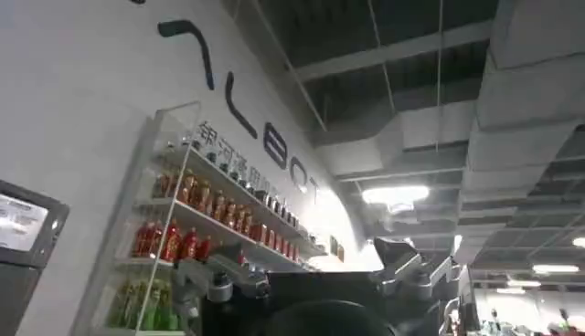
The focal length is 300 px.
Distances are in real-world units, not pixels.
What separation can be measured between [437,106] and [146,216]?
2673 mm

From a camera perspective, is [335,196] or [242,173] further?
[335,196]

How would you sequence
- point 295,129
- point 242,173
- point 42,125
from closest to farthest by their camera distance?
point 42,125 < point 242,173 < point 295,129

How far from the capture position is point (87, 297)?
1.295m

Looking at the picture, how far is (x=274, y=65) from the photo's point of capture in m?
3.022

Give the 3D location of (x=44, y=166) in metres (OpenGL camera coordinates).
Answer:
(-1.019, 0.025, -1.198)

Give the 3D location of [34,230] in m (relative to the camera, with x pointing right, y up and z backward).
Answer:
(-0.478, -0.106, -0.540)

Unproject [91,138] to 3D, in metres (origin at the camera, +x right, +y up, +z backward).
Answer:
(-0.946, 0.160, -1.379)

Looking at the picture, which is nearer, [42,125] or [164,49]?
[42,125]

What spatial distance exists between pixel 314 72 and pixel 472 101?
1469 millimetres

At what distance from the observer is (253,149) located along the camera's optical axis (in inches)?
100.90

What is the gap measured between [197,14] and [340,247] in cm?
334.1

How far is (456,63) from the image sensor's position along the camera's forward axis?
2.688m

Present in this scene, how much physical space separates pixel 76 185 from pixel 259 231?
3.746ft

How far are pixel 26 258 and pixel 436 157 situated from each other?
3.781 meters

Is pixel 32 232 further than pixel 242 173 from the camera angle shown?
No

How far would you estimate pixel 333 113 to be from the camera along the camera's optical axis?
3662 millimetres

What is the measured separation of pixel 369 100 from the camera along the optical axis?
3415 millimetres

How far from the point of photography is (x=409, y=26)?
2.271 metres

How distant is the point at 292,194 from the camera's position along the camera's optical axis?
3.108 metres

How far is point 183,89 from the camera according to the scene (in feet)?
6.325

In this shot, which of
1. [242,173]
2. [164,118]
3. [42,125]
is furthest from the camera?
[242,173]

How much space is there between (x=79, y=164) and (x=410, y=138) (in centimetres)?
311.7
